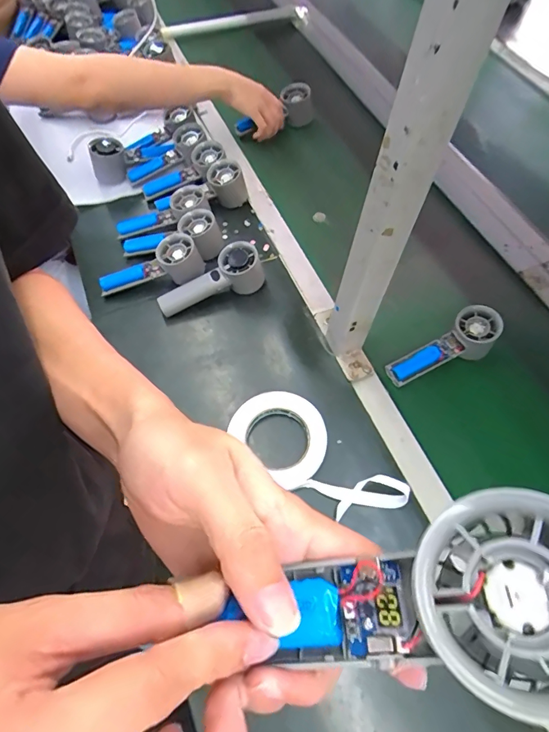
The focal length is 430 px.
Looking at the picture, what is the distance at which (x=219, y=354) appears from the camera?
619 mm

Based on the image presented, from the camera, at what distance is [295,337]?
2.014 ft

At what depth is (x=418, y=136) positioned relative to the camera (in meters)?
0.332

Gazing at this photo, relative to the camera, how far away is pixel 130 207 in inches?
30.04

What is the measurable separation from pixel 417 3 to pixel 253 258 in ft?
2.560

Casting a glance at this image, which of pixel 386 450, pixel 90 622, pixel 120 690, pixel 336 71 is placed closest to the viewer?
pixel 120 690

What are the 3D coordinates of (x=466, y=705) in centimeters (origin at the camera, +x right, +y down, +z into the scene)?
(18.0, 32.0, 40.6)

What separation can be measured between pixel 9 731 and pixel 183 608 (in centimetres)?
5.7

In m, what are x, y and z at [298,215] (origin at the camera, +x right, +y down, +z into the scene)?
(0.043, -0.271, 0.775)

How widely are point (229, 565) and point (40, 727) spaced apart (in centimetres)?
6.2

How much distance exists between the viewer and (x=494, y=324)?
56.6 cm

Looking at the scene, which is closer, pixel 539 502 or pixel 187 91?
pixel 539 502

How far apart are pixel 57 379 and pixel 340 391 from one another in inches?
15.31

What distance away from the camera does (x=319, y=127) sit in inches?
36.83

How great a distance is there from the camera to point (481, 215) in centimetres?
75.8

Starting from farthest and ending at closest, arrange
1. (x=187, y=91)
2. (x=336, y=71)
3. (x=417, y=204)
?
(x=336, y=71) > (x=187, y=91) > (x=417, y=204)

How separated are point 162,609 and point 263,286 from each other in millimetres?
553

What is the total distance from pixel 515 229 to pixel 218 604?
75.5cm

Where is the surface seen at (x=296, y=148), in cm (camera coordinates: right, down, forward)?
(4.2, -40.9, 81.3)

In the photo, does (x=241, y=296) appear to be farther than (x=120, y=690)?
Yes

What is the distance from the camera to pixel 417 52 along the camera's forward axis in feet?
0.989

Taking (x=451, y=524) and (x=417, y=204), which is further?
(x=417, y=204)

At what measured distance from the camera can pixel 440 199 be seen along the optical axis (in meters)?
0.756
